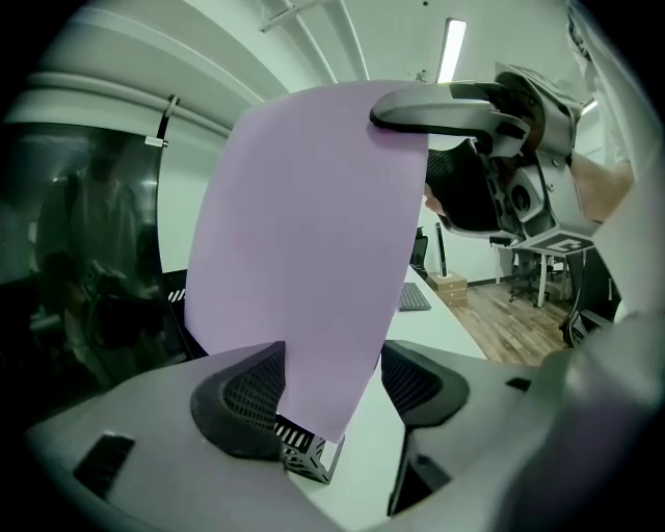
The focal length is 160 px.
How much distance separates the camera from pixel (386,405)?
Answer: roughly 0.23m
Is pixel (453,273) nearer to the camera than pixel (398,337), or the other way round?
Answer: pixel (398,337)
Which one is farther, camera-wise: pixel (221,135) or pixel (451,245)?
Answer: pixel (451,245)
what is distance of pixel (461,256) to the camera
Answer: roughly 2.22m
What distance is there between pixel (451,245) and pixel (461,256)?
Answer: roughly 0.26m
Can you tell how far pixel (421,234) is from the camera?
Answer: roughly 2.11m
